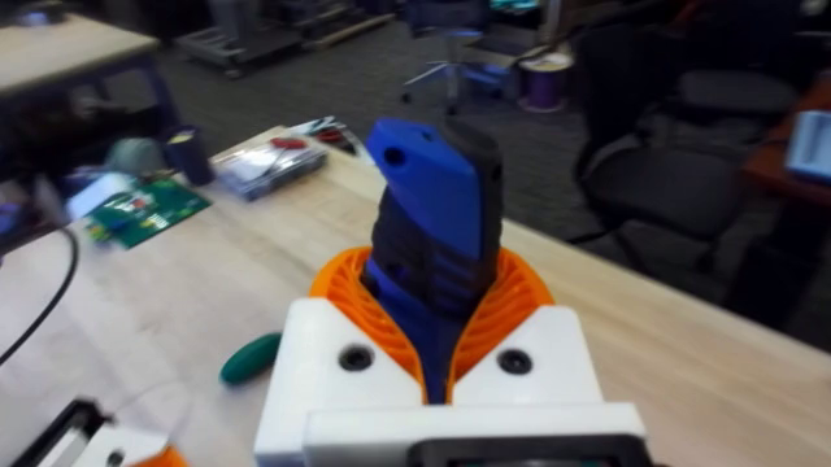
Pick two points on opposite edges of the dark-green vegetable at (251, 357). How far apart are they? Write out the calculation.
Physical size ≈ 3.8 cm
Edges: (244, 346), (261, 372)
Size in pixels = √((261 − 244)² + (372 − 346)²) = 31 px
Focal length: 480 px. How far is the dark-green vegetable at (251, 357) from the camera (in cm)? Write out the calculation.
Depth = focal length × physical size / size in pixels = 480 × 3.8 / 31 = 58.8 cm
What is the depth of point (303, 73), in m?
3.67
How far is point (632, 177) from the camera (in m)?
1.52
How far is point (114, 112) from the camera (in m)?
2.25
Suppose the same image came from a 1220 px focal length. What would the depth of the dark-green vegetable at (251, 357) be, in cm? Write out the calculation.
Depth = focal length × physical size / size in pixels = 1220 × 3.8 / 31 = 149.5 cm
